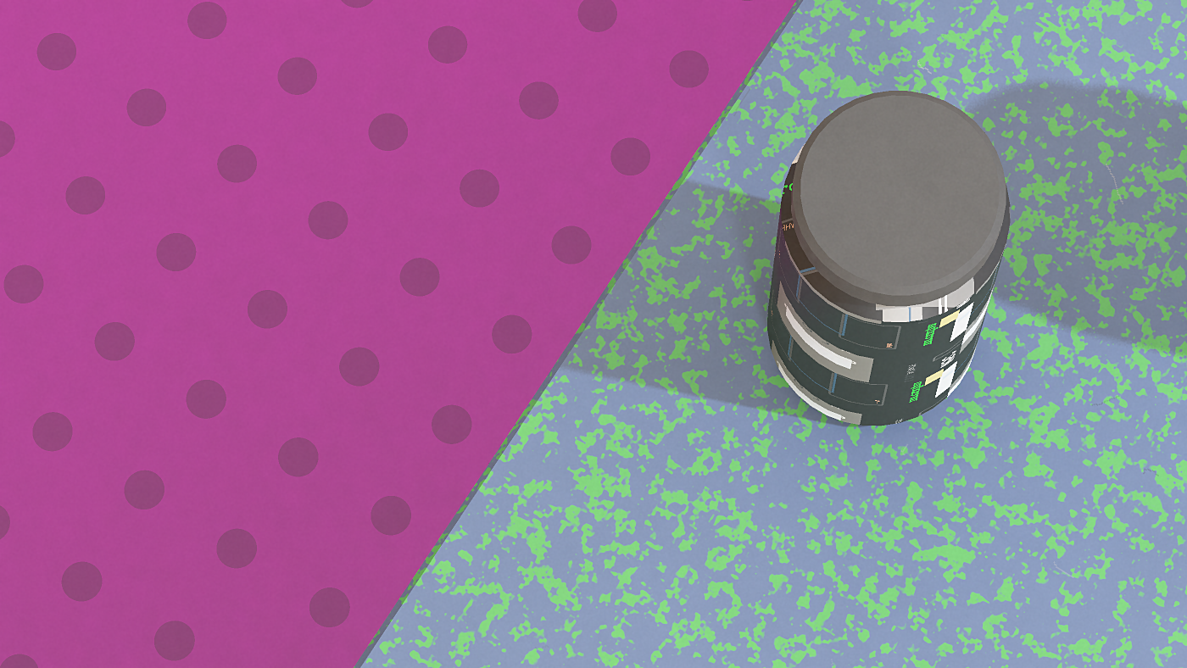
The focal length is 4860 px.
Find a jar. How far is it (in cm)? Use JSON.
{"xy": [886, 257], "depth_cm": 127.8}
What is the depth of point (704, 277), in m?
1.42
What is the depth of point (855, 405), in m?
1.39
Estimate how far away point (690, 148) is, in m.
2.06
